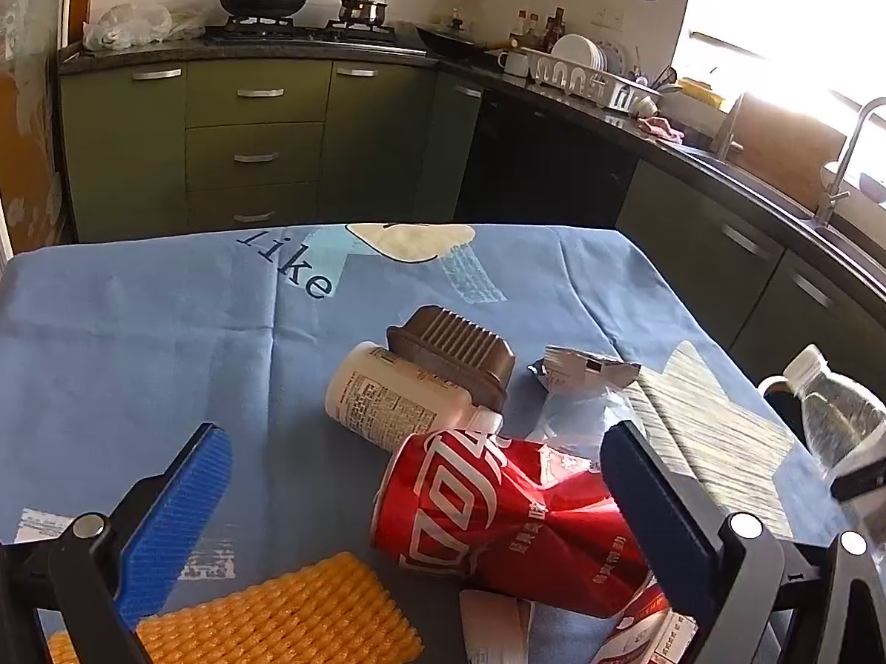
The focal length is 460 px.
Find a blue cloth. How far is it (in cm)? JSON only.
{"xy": [118, 350], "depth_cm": 24.3}
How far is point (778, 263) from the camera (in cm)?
65.6
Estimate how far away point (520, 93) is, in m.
1.17
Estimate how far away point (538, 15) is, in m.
1.54
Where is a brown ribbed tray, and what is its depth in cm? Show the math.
Pixel: (451, 347)
Endpoints: (406, 320), (508, 383)
Span in the image = √((508 − 406)² + (383 − 320)²) = 120 px
True span ≈ 6.0 cm
Distance = focal length × true span / span in the image = 460 × 6.0 / 120 = 23.0 cm
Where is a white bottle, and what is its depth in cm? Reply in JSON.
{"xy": [392, 402], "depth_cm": 21.4}
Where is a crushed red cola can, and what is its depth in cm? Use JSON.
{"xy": [511, 513], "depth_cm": 14.1}
